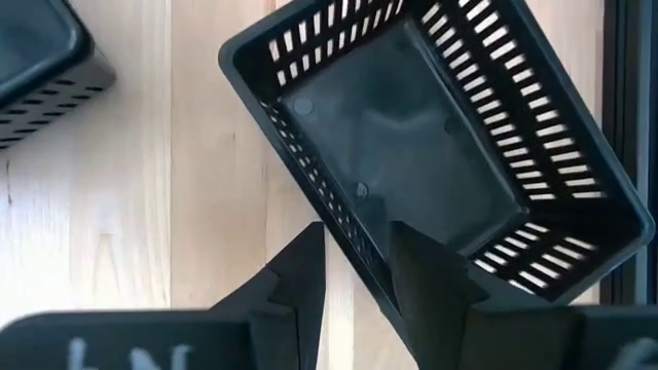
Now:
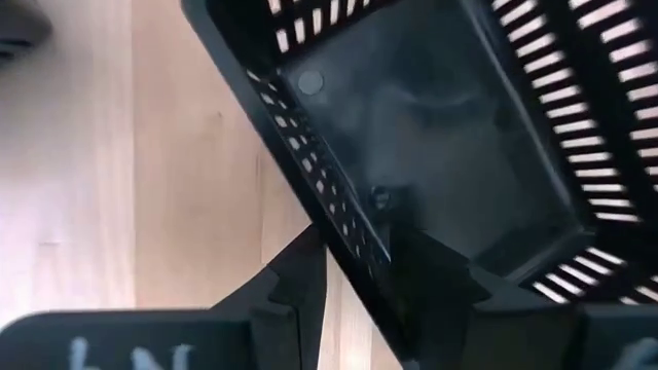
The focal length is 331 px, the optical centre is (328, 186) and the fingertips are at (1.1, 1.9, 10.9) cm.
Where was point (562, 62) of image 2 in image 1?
[486, 83]
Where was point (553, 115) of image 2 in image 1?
[488, 121]
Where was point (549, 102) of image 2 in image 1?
[483, 112]
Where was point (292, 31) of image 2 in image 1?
[288, 71]
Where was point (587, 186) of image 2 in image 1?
[519, 175]
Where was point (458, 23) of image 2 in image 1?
[411, 56]
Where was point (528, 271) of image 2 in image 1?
[480, 244]
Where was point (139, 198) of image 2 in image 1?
[174, 197]
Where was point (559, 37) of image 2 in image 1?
[481, 66]
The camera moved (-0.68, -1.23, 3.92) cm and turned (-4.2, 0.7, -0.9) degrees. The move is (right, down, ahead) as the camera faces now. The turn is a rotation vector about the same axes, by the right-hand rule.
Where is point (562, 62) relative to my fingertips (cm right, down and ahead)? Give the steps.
In image 1: (486, 83)
Lens distortion: small
Corrected for the turn = (486, 83) rotated by (4.2, -0.7, 0.9) degrees = (487, 59)
Parallax in x = 487 − 562 = -75 px
Pixels from centre = 487 − 328 = 159 px
Depth = (focal length × move right − pixels from centre × move ahead) ÷ parallax = (331 × (-0.68) − 159 × 3.92) ÷ (-75) = (-225.08 − 623.28) ÷ (-75) = -848.36 ÷ (-75) = 11.3 cm
Right of the camera = (x − centre x) × depth ÷ focal length = (562 − 328) × 11.3 ÷ 331 = 8.0 cm
Down from the camera = (y − centre y) × depth ÷ focal length = (62 − 186) × 11.3 ÷ 331 = -4.2 cm
From the fingertips = (right, down, depth) − fingertips = (8.0, -4.2, 11.3) − (1.1, 1.9, 10.9) = (6.9, -6.1, 0.4) cm
Between the fingers? no
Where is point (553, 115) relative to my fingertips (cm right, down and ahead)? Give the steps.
In image 1: (488, 121)
Lens distortion: small
Corrected for the turn = (488, 121) rotated by (4.2, -0.7, 0.9) degrees = (487, 98)
Parallax in x = 487 − 553 = -66 px
Pixels from centre = 487 − 328 = 159 px
Depth = (focal length × move right − pixels from centre × move ahead) ÷ parallax = (331 × (-0.68) − 159 × 3.92) ÷ (-66) = (-225.08 − 623.28) ÷ (-66) = -848.36 ÷ (-66) = 12.9 cm
Right of the camera = (x − centre x) × depth ÷ focal length = (553 − 328) × 12.9 ÷ 331 = 8.8 cm
Down from the camera = (y − centre y) × depth ÷ focal length = (115 − 186) × 12.9 ÷ 331 = -2.8 cm
From the fingertips = (right, down, depth) − fingertips = (8.8, -2.8, 12.9) − (1.1, 1.9, 10.9) = (7.7, -4.7, 2.0) cm
Between the fingers? no
